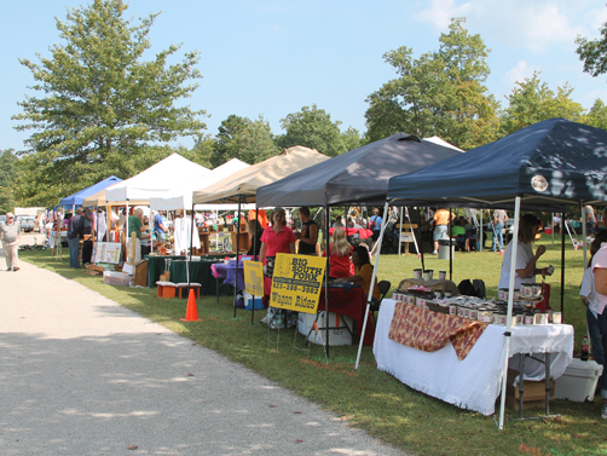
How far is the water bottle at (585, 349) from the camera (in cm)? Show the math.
Edge pixels: (585, 335), (584, 361)
True size ≈ 24.4 cm
Size in the image = √((585 − 584)² + (361 − 335)²) = 26 px
Focal length ≈ 560 px
Distance = focal length × true size ÷ size in the image = 560 × 24.4 ÷ 26 = 525.5 cm
